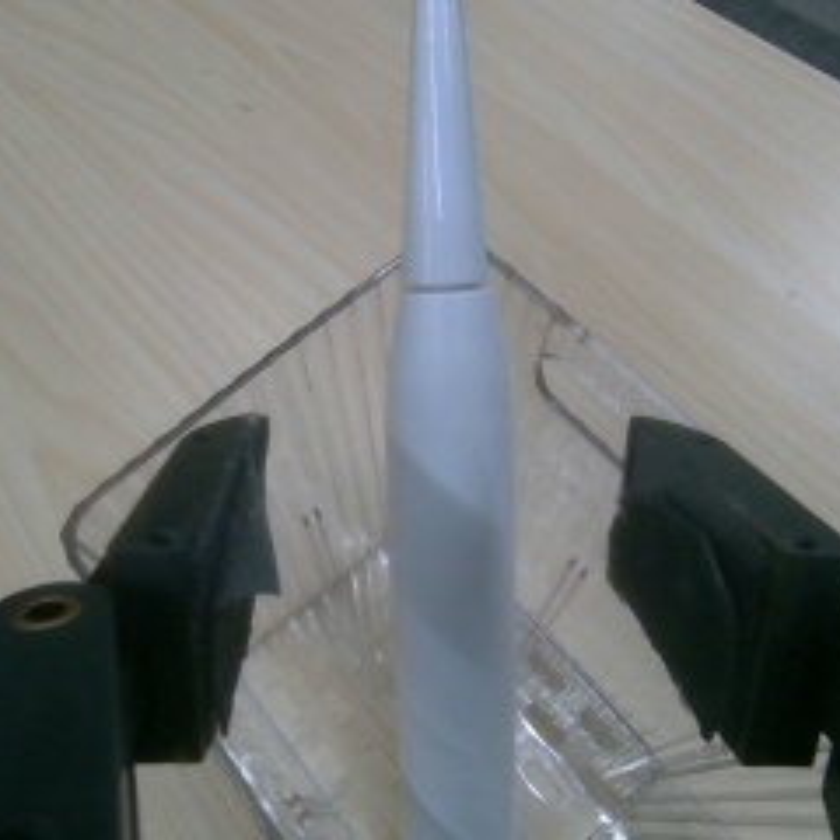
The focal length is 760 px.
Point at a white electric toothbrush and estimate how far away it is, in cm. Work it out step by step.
Location: (446, 509)
Opposite edges: (388, 421), (510, 419)
Size in pixels = √((510 - 388)² + (421 - 419)²) = 122 px
Physical size ≈ 2.2 cm
Depth = focal length × physical size / size in pixels = 760 × 2.2 / 122 = 13.7 cm
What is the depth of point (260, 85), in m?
0.337
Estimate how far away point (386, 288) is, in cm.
14.1
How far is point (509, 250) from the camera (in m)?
0.286
